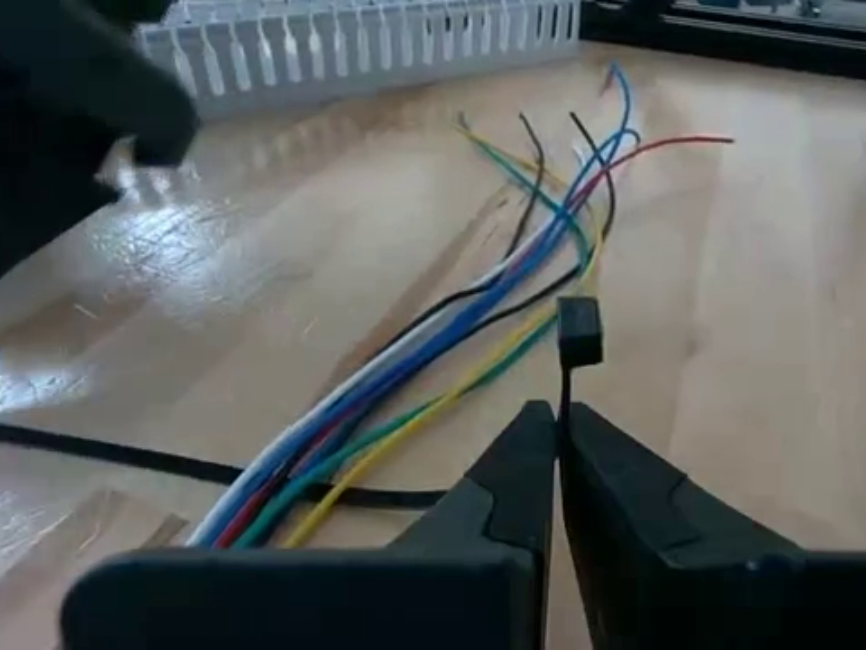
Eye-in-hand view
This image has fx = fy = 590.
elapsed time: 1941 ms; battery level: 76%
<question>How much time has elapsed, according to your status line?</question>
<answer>1941 ms</answer>
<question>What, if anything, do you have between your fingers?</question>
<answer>A thin black strip with a blocky end, like a zip tie</answer>
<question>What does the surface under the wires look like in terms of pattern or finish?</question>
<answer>It has a pale wood grain with a glossy finish that reflects light.</answer>
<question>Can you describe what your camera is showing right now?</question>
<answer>I see a bundle of colourful wires lying on a shiny wooden surface, with black gripper fingers in front, a light slotted plastic piece behind and a dark shape at the upper left.</answer>
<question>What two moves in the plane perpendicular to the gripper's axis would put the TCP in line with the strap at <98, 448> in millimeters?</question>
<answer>122 mm to the left, then 31 mm down.</answer>
